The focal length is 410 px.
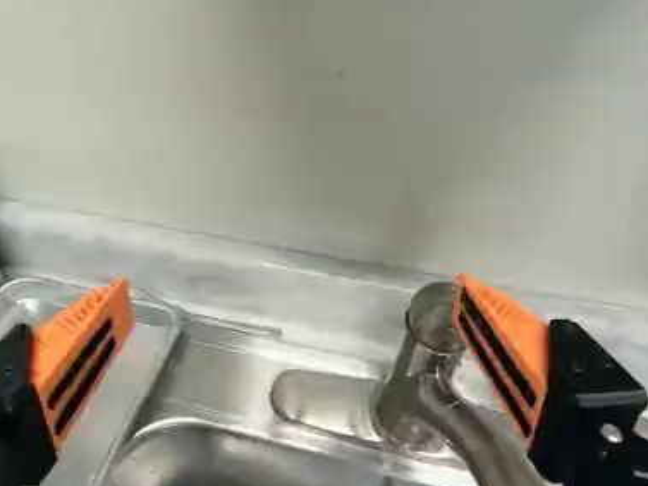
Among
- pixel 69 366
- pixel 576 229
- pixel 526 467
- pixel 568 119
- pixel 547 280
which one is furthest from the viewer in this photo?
pixel 547 280

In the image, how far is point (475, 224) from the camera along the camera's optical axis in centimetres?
38.4

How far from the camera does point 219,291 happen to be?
475 mm

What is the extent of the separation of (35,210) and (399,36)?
1.489 feet

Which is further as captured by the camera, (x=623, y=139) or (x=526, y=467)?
(x=623, y=139)

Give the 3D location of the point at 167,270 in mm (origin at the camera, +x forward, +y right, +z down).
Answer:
(465, -181, 32)

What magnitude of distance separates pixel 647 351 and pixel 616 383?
0.380 m

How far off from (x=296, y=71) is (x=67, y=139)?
0.837 ft

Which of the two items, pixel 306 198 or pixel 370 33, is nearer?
pixel 370 33

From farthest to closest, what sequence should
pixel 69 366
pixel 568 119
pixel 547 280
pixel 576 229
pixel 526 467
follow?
pixel 547 280 → pixel 576 229 → pixel 568 119 → pixel 526 467 → pixel 69 366

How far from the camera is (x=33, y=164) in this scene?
41.9 cm

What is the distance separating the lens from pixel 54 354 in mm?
126

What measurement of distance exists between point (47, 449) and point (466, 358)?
1.417 ft

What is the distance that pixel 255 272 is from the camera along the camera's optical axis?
44.6 cm

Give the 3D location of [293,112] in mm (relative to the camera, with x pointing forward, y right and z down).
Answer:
(329, -26, -108)

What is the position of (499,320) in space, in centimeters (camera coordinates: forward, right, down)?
(15.4, 6.0, 2.6)

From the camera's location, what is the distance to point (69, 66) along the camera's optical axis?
32.7 centimetres

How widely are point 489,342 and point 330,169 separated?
23.3cm

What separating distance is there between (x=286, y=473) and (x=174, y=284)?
23.1 centimetres

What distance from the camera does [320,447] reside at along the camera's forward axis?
411mm

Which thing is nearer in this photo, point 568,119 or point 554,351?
point 554,351

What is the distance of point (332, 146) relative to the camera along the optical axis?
34.6cm

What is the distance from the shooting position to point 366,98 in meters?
0.311
